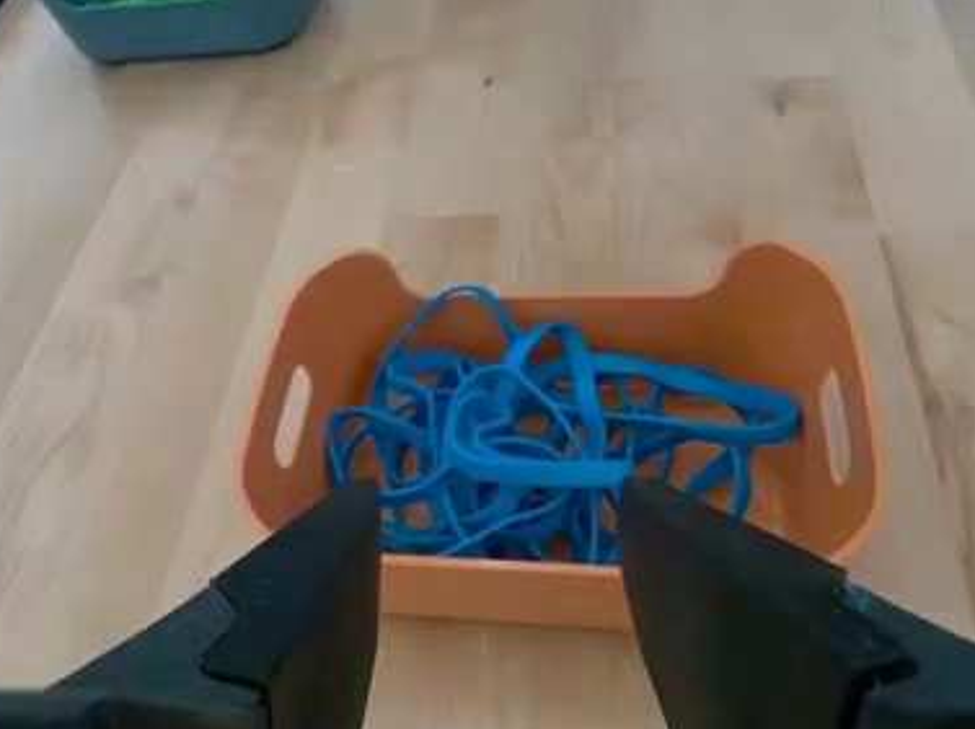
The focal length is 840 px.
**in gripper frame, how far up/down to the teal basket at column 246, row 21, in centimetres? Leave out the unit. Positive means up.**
8.4

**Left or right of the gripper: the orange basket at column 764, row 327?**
right

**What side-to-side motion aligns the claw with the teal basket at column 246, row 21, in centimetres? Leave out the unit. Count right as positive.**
-10.3

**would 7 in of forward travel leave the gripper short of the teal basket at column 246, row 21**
yep

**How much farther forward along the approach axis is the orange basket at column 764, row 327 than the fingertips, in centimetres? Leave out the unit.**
13.7

